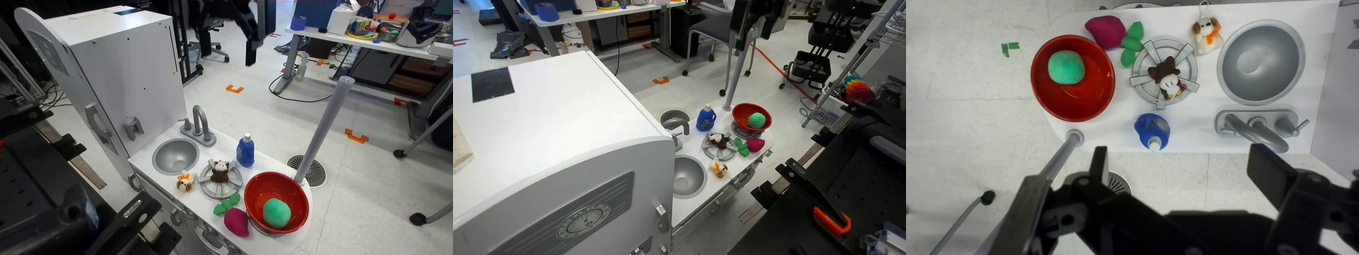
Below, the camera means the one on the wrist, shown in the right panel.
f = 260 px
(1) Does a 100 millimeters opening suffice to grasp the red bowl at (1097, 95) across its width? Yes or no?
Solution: no
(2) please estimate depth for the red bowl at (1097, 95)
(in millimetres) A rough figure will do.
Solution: 542 millimeters, roughly.
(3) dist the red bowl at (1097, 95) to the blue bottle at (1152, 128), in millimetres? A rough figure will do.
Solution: Looks like 138 millimeters.
